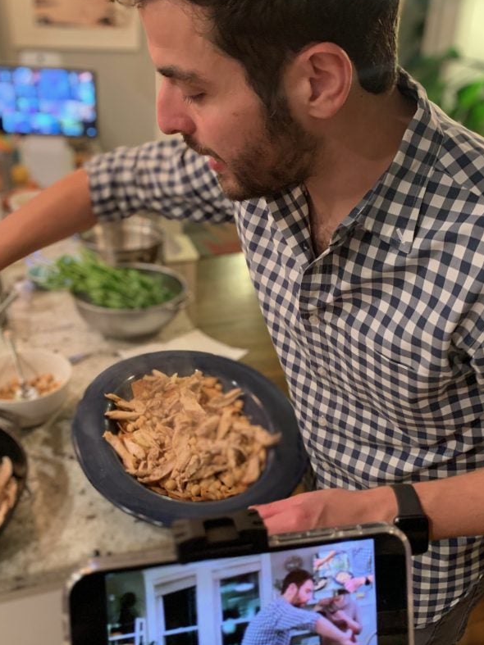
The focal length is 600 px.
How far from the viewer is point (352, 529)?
43cm

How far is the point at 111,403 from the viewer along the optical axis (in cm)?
50

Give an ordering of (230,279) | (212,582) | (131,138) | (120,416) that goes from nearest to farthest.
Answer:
(212,582), (120,416), (230,279), (131,138)

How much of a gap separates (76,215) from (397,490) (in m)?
0.66

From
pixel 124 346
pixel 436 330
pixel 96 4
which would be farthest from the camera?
pixel 96 4

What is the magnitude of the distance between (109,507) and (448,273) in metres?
0.68

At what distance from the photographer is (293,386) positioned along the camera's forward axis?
74 cm

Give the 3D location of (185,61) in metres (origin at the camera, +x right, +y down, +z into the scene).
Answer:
(-0.05, -0.22, 0.51)

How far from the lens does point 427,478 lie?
75 cm

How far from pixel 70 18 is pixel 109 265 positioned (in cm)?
236

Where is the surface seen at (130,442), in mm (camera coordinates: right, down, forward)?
(-88, 95, 480)

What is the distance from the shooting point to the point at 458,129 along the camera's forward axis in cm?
64

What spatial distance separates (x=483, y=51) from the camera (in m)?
0.66

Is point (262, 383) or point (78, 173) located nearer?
point (262, 383)

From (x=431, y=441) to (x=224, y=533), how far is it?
39 centimetres

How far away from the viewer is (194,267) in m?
0.93

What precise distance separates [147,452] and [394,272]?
325 millimetres

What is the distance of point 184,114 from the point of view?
549 millimetres

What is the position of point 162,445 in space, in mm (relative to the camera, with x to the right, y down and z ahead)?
(-62, 96, 474)

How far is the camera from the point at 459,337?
24.1 inches

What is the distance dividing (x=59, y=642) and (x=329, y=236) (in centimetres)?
75

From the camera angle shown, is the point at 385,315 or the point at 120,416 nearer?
the point at 120,416

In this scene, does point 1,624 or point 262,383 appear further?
point 1,624
